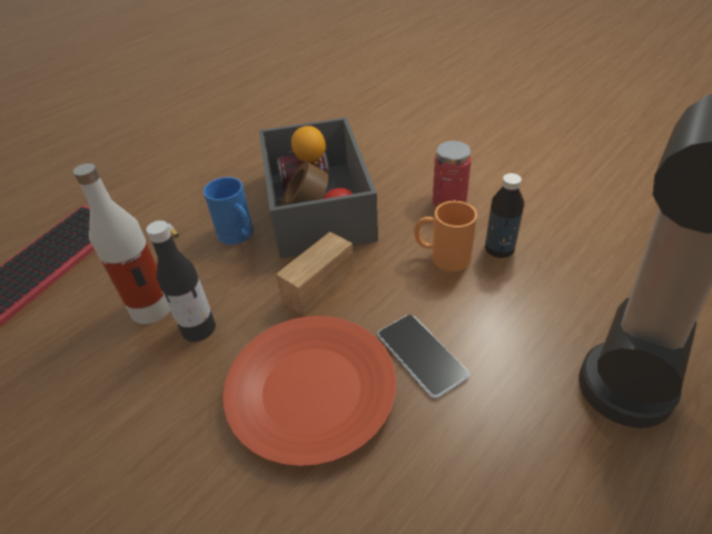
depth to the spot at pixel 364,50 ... 176.1 cm.
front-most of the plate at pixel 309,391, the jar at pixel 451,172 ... The plate.
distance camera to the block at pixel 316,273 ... 91.0 cm.
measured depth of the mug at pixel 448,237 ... 94.2 cm.
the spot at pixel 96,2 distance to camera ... 228.8 cm.
